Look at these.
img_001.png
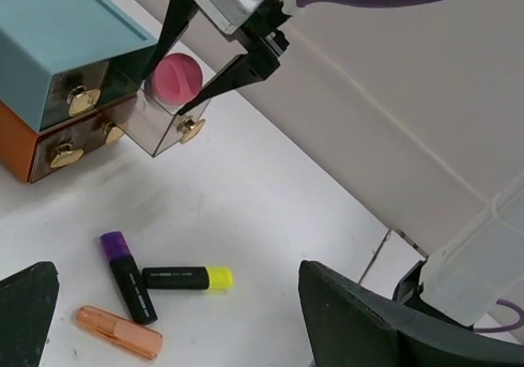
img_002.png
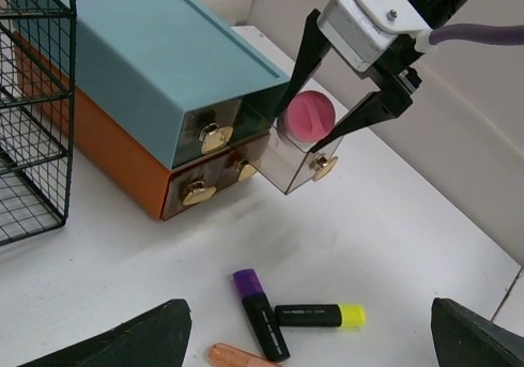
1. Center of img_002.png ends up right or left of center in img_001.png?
left
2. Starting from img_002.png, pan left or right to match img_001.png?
right
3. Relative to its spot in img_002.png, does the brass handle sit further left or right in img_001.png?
left
